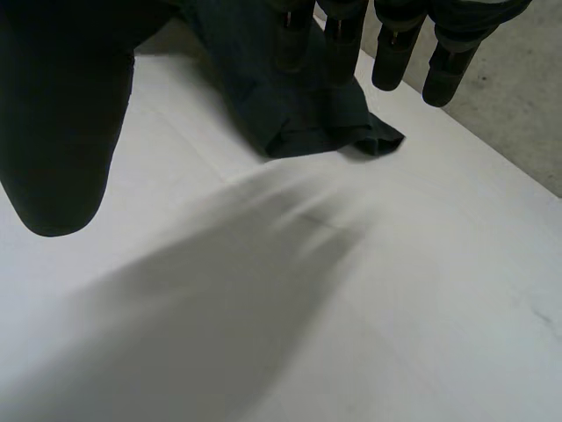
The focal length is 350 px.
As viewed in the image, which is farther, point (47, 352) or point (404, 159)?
point (404, 159)

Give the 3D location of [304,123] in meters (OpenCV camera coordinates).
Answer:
(0.024, -0.077, 0.315)

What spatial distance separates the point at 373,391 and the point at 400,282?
84 millimetres

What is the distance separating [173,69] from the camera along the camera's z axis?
0.999 feet

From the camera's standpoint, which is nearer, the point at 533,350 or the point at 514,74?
the point at 533,350

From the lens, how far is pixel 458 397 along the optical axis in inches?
7.65

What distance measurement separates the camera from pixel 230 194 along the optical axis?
231mm

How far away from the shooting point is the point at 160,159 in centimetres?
22.8

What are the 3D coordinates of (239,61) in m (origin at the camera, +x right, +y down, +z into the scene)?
(-0.034, -0.130, 0.306)

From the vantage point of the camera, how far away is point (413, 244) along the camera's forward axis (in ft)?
0.901

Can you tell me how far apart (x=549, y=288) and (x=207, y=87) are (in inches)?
14.40

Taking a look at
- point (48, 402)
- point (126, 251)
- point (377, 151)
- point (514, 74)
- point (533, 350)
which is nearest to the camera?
point (48, 402)

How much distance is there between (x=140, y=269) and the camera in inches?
6.74

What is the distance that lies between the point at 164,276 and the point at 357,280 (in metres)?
0.119

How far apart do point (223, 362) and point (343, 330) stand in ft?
0.234

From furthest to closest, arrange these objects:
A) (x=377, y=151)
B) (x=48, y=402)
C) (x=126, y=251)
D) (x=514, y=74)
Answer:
(x=514, y=74) → (x=377, y=151) → (x=126, y=251) → (x=48, y=402)

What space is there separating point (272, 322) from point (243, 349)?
0.022 metres

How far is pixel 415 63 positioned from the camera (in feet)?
2.109

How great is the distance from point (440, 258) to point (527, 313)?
0.083 m

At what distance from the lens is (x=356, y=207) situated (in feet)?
0.908

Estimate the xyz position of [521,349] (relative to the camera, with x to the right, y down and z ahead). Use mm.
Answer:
(174, 101, 244)

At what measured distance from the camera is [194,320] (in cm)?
16.5

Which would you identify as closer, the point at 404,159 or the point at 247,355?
the point at 247,355
